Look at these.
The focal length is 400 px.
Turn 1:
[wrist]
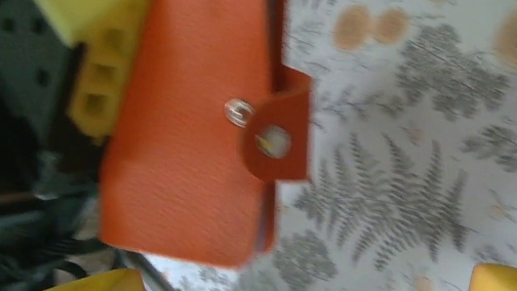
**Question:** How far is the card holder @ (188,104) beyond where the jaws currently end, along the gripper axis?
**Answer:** About 0.056 m

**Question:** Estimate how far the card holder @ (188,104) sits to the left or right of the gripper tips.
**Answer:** 0.039 m left

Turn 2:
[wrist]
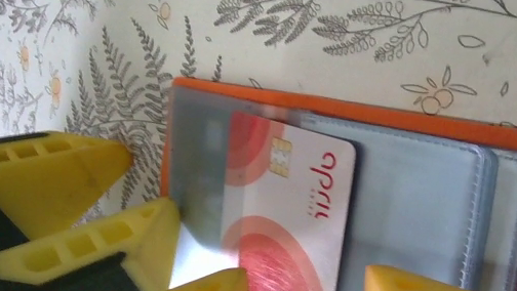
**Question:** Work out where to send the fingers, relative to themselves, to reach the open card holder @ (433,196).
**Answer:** 0.032 m right, 0.014 m up, 0.016 m forward

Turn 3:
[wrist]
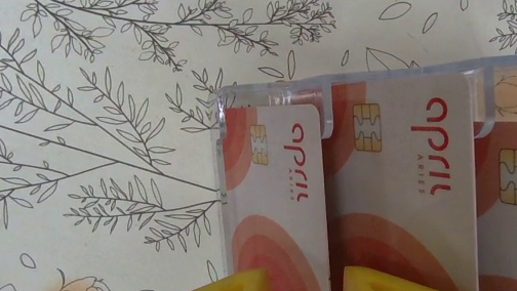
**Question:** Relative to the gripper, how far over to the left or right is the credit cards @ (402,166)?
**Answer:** 0.021 m right

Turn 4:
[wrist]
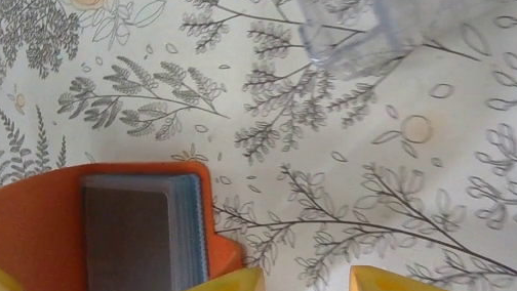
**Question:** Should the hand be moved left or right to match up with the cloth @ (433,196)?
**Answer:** Right

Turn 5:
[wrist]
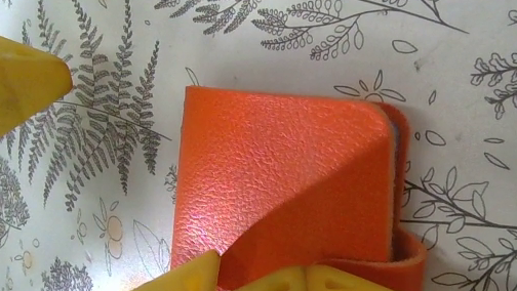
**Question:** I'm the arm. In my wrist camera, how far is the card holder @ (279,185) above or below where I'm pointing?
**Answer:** 0.018 m up

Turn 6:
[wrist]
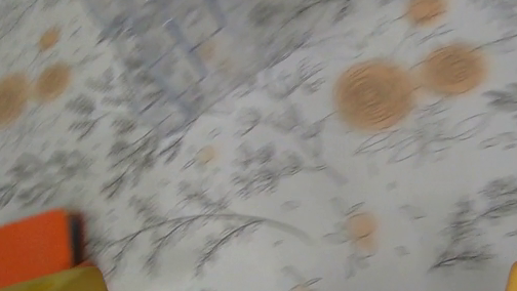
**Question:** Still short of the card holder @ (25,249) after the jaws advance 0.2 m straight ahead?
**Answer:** No

